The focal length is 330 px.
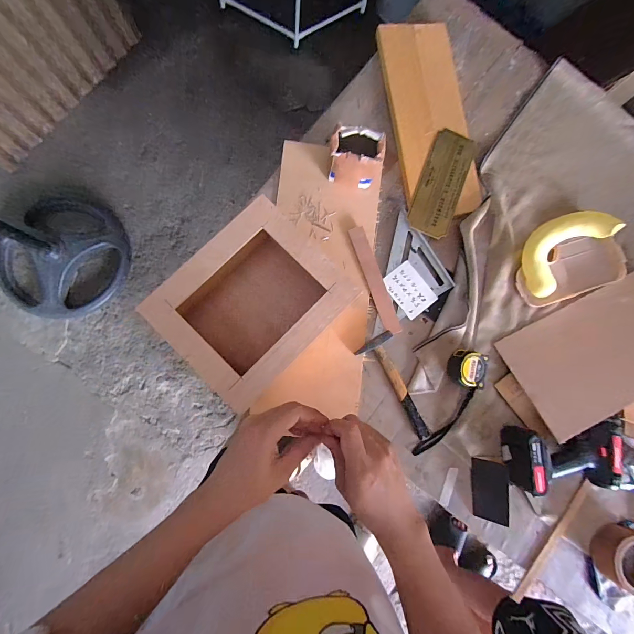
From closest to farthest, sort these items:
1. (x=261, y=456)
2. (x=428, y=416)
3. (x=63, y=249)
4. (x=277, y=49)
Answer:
(x=261, y=456), (x=428, y=416), (x=63, y=249), (x=277, y=49)

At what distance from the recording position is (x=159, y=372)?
128.1 cm

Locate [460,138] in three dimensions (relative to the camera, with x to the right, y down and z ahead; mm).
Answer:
(286, -357, 659)

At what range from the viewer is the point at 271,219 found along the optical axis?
1.631 feet

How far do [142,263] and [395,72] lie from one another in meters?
1.123

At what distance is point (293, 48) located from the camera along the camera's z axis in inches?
60.17

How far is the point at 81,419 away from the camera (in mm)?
1241

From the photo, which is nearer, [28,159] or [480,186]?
[480,186]

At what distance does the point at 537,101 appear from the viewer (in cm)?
71.2

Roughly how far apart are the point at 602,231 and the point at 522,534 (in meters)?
0.558

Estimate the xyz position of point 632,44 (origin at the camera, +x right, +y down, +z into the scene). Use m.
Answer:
(0.847, -0.732, 0.885)

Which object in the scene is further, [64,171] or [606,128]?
[64,171]

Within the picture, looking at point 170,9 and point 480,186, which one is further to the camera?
point 170,9

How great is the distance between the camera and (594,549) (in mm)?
607

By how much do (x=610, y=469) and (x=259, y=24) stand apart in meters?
2.037

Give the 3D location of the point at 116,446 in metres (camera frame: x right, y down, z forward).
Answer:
(-0.757, 0.489, 1.244)

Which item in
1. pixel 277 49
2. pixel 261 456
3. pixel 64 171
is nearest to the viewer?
pixel 261 456

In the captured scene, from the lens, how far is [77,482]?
4.032ft

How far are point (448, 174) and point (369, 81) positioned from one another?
261mm

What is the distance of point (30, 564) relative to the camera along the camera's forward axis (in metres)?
1.199

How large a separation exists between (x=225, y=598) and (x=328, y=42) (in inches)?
79.70

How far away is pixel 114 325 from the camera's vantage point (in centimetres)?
129.8

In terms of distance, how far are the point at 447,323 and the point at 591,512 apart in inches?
17.92
